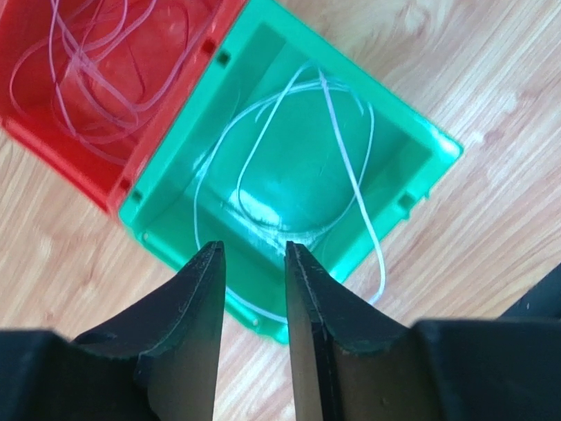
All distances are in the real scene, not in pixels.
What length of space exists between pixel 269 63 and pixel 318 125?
0.05m

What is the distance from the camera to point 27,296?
382mm

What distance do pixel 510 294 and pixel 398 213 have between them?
0.443 feet

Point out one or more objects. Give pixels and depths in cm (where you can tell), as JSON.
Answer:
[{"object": "pale cable", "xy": [99, 46]}, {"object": "red bin", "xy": [42, 139], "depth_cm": 28.9}, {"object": "white cable", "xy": [342, 147]}]

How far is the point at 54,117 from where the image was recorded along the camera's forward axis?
12.19 inches

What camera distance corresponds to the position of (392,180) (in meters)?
0.24

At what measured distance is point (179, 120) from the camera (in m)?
0.23

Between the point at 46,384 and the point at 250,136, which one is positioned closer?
the point at 46,384

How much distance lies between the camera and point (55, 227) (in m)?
0.35

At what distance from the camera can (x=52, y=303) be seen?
1.239 ft

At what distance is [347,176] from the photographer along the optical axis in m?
0.29

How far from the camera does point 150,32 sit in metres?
0.29

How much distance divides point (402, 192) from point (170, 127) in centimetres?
12.0

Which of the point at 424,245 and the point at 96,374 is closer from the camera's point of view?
the point at 96,374

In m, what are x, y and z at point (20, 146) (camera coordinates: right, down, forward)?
(-0.207, -0.051, 0.340)

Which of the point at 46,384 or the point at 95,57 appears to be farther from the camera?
the point at 95,57

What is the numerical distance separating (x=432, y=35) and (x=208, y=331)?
0.23 m

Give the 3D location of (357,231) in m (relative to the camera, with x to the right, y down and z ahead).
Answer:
(0.040, 0.011, 0.235)
